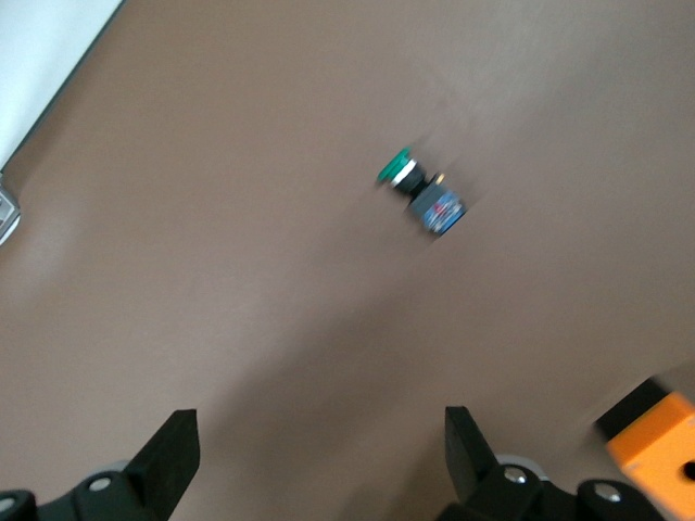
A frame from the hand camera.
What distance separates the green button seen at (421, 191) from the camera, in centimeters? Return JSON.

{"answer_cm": 37.0}

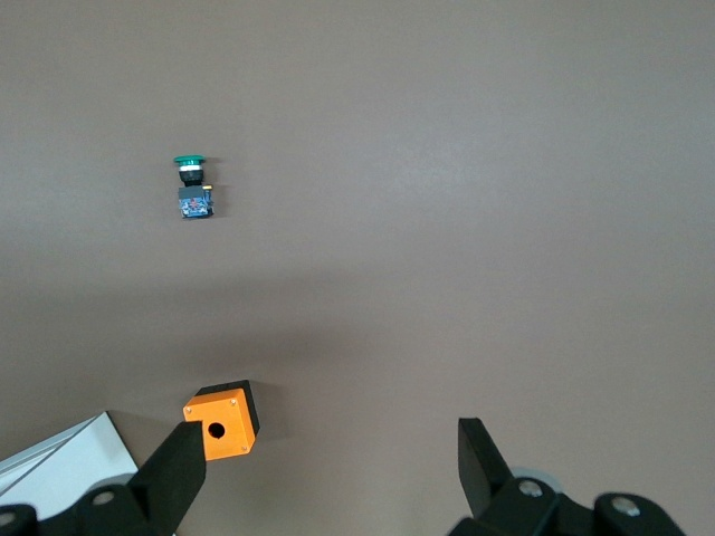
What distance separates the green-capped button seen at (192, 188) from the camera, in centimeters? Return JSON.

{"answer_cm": 55.1}

